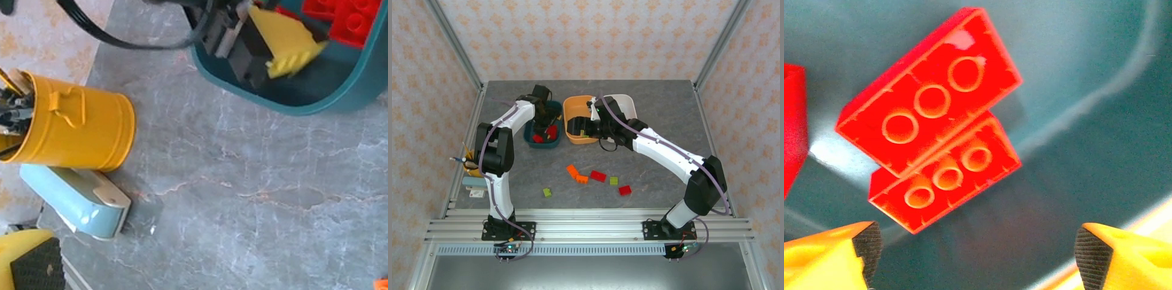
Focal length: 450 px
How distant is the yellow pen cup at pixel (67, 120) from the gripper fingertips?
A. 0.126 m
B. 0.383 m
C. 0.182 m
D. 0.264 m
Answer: B.
